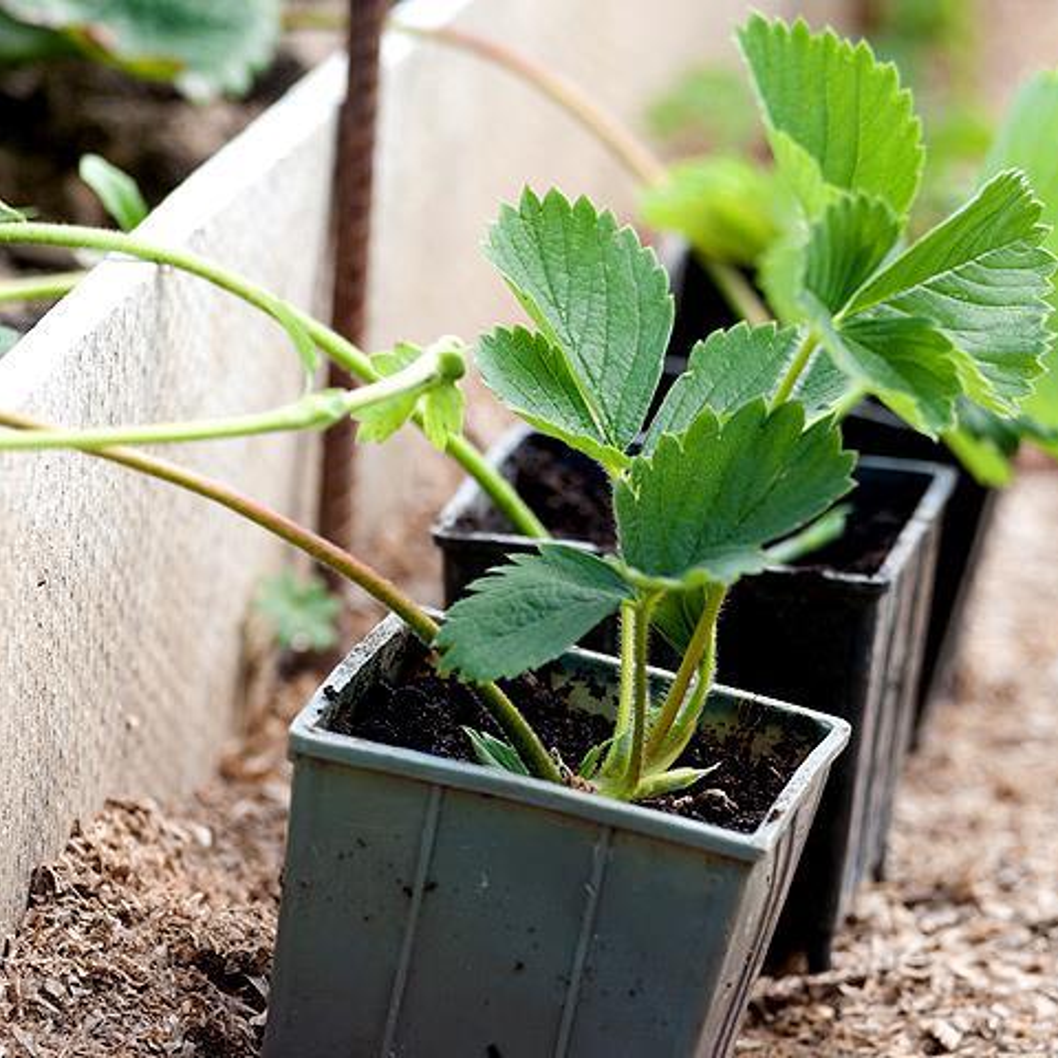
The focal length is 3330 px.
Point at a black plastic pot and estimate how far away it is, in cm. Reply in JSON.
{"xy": [785, 644], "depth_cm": 68.9}
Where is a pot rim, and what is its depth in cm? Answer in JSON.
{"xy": [545, 792], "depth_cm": 56.6}
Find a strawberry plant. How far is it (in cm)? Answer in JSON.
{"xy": [964, 274], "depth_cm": 59.1}
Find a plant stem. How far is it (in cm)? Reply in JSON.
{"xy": [111, 245], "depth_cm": 61.2}
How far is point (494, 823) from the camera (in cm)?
57.4
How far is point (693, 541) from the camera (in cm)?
56.7
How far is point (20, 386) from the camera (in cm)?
59.9
